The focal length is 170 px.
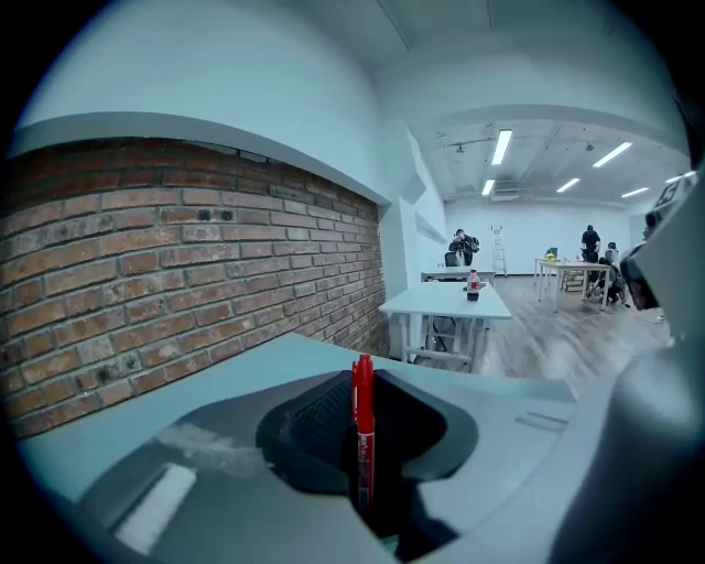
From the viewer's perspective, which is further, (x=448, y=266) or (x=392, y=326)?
(x=448, y=266)

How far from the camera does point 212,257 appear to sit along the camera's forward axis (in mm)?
384

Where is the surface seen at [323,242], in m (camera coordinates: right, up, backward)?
(-0.155, 0.205, -0.759)

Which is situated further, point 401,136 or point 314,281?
point 401,136

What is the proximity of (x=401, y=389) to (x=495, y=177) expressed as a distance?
5425 mm

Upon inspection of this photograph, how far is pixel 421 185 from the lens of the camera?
3.893 ft

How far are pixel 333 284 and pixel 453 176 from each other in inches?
170.88

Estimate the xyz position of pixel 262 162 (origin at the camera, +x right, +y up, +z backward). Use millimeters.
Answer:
(-343, 457, -481)

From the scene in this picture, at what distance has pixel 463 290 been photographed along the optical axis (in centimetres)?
95.1

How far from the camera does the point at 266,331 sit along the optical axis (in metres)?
0.523

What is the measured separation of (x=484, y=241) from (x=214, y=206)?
5886 mm

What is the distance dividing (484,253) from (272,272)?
5.708 metres

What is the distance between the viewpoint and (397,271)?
4.034 feet

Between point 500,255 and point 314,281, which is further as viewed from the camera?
point 500,255

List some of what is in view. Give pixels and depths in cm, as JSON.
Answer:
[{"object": "red marker", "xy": [362, 424], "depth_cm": 9.3}]

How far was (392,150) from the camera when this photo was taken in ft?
3.322

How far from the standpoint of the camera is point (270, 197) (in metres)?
0.527

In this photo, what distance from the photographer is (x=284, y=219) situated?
0.583 metres
